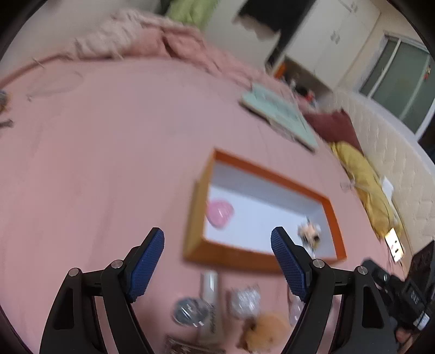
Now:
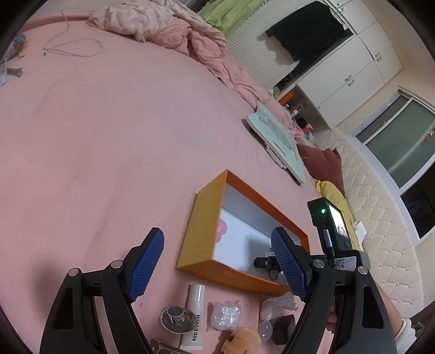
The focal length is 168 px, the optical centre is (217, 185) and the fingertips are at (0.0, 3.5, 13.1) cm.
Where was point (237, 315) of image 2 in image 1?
[257, 301]
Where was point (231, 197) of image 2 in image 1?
[229, 176]
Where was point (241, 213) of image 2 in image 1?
[248, 189]
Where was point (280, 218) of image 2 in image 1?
[295, 187]
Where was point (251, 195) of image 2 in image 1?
[253, 170]
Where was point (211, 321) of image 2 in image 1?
[230, 309]
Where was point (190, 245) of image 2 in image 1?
[194, 234]
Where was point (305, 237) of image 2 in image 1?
[327, 201]
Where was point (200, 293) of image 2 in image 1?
[212, 281]
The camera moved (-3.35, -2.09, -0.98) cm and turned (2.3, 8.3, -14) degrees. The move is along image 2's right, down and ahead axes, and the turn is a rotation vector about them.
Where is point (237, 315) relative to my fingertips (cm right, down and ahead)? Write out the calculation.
In image 1: (257, 301)
Lens distortion: too large to triangulate
Estimated depth ~ 15.2 cm
Right of the camera ~ 2.3 cm
Down from the camera ~ 15.4 cm
From the fingertips = (right, down, depth) - fingertips = (2.3, 15.4, 15.2) - (0.0, 3.5, 13.1) = (2.3, 11.9, 2.1) cm
Between the fingers? no
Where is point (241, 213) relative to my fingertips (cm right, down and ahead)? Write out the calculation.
In image 1: (248, 189)
Lens distortion: small
Without the rotation = (248, 189) rotated by (-2.3, -8.3, 14) degrees = (221, 200)
Disparity in x = 221 - 241 = -20 px
Pixels from centre = 221 - 217 = 4 px
Depth = (focal length * move right - pixels from centre * move ahead) / disparity = (168 * (-3.35) - 4 * (-0.98)) / (-20) = (-562.8 - (-3.92)) / (-20) = -558.88 / (-20) = 27.9 cm
Right of the camera ~ 4.1 cm
Down from the camera ~ 4.8 cm
From the fingertips = (right, down, depth) - fingertips = (4.1, 4.8, 27.9) - (0.0, 3.5, 13.1) = (4.1, 1.3, 14.8) cm
Between the fingers? no
